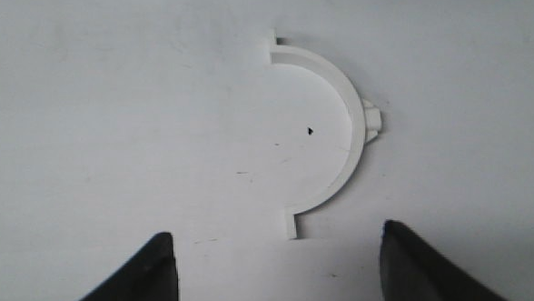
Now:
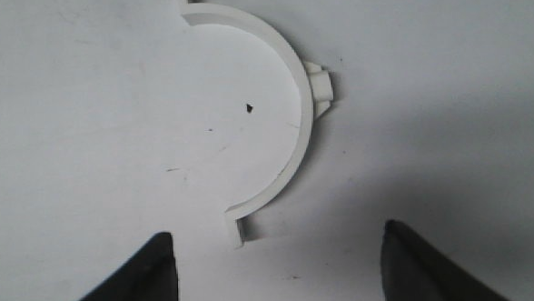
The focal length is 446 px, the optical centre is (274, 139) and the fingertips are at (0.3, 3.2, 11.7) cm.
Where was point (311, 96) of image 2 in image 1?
[364, 124]
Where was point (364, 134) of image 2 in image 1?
[402, 162]
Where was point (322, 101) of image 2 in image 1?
[372, 130]
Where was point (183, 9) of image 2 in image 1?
[272, 48]
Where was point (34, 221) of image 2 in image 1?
[120, 201]
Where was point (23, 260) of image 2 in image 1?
[105, 233]
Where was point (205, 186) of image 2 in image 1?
[266, 189]
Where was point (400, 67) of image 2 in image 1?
[434, 113]
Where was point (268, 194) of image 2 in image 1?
[318, 200]
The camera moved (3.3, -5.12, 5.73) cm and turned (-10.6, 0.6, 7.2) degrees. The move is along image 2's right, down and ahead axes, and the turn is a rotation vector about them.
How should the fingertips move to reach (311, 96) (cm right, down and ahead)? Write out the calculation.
In image 1: (364, 124)
Lens distortion: small
Without the rotation = (364, 124) rotated by (10.6, -0.6, -7.2) degrees = (354, 29)
Shift in y = 29 - 96 = -67 px
Pixels from centre = 29 - 139 = -110 px
Depth = (focal length × move down - pixels from centre × move ahead) / shift = (446 × (-5.12) - (-110) × 5.73) / (-67) = (-2283.52 - (-630.3)) / (-67) = -1653.22 / (-67) = 24.7 cm
Right of the camera = (x - centre x) × depth / focal length = (311 - 274) × 24.7 / 446 = 2.0 cm
Down from the camera = (y - centre y) × depth / focal length = (96 - 139) × 24.7 / 446 = -2.4 cm
From the fingertips = (right, down, depth) - fingertips = (2.0, -2.4, 24.7) - (0.3, 3.2, 11.7) = (1.7, -5.6, 13.0) cm
If I closed now, would that point be between the fingertips? no
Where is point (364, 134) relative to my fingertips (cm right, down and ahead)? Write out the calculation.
In image 1: (402, 162)
Lens distortion: small
Without the rotation = (402, 162) rotated by (10.6, -0.6, -7.2) degrees = (395, 63)
Shift in y = 63 - 134 = -71 px
Pixels from centre = 63 - 139 = -76 px
Depth = (focal length × move down - pixels from centre × move ahead) / shift = (446 × (-5.12) - (-76) × 5.73) / (-71) = (-2283.52 - (-435.48)) / (-71) = -1848.04 / (-71) = 26.0 cm
Right of the camera = (x - centre x) × depth / focal length = (364 - 274) × 26.0 / 446 = 5.2 cm
Down from the camera = (y - centre y) × depth / focal length = (134 - 139) × 26.0 / 446 = -0.3 cm
From the fingertips = (right, down, depth) - fingertips = (5.2, -0.3, 26.0) - (0.3, 3.2, 11.7) = (4.9, -3.5, 14.3) cm
If I closed now, would that point be between the fingertips? no
